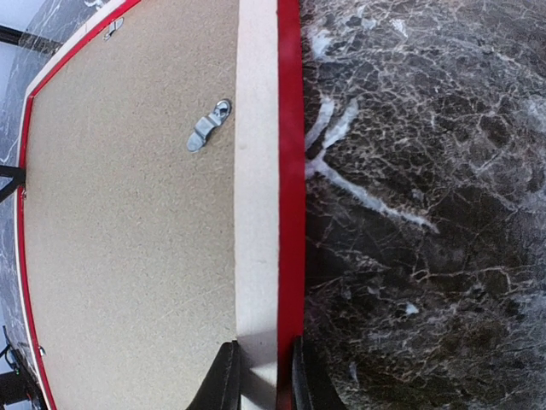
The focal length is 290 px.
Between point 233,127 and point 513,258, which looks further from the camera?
point 233,127

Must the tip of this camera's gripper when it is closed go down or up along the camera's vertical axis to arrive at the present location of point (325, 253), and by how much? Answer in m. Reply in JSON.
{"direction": "up", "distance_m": 0.036}

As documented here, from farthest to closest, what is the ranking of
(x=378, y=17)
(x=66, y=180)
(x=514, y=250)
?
(x=66, y=180) > (x=378, y=17) > (x=514, y=250)

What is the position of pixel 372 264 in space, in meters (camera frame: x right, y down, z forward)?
(0.034, 0.019, 0.089)

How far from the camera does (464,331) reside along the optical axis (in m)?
0.072

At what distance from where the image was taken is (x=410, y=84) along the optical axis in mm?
82

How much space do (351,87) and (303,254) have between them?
5.9 centimetres

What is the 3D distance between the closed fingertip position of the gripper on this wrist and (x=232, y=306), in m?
0.022

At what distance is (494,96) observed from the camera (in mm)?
68

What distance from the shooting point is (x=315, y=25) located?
0.098 metres

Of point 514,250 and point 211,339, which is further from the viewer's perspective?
point 211,339

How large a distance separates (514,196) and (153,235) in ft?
0.460

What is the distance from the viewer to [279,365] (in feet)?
0.243

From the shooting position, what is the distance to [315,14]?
9.8 cm

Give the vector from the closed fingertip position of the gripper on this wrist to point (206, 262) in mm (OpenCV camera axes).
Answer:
(-24, -30, 18)

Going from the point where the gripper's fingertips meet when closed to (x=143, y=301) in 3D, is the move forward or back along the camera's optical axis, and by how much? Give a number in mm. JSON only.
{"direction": "forward", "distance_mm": 38}

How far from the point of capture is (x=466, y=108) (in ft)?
0.239

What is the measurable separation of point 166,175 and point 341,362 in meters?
0.103

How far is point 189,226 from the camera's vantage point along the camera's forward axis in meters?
0.115

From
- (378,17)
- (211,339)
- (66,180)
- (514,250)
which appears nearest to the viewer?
(514,250)

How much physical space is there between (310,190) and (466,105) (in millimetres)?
60

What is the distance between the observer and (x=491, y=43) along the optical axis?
66mm

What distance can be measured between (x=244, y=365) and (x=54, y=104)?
258mm

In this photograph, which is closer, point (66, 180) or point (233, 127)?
point (233, 127)

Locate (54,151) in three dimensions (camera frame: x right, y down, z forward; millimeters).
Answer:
(-174, -44, 195)

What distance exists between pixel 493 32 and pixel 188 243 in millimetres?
140

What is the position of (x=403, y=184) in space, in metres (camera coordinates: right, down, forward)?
(0.043, -0.007, 0.084)
